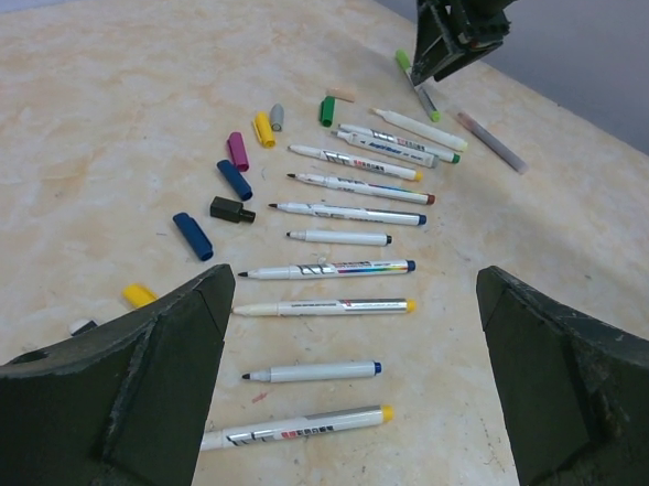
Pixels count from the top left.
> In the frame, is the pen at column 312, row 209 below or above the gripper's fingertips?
Above
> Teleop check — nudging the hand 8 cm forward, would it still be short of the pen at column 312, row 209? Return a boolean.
True
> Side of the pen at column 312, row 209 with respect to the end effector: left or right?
Left
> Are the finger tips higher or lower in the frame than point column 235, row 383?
Higher
